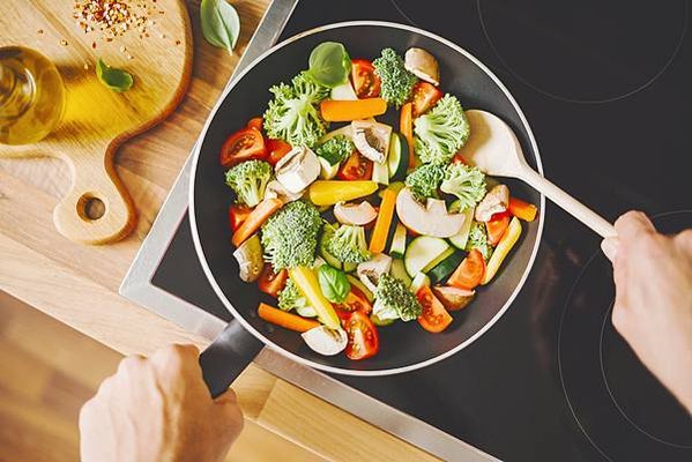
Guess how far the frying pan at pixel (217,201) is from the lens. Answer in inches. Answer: 34.9 inches
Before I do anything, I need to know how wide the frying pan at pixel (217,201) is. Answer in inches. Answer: 10.7 inches
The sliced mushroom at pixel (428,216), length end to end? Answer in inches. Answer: 2.1 inches
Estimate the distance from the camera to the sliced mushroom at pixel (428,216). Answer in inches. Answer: 35.1 inches
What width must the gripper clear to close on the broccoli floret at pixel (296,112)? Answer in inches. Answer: 1.9 inches
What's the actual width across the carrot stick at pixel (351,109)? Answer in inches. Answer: 0.6 inches
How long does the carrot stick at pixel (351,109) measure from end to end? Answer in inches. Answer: 2.0 inches
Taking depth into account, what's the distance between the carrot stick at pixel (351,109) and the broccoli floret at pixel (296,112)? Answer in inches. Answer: 1.8 inches
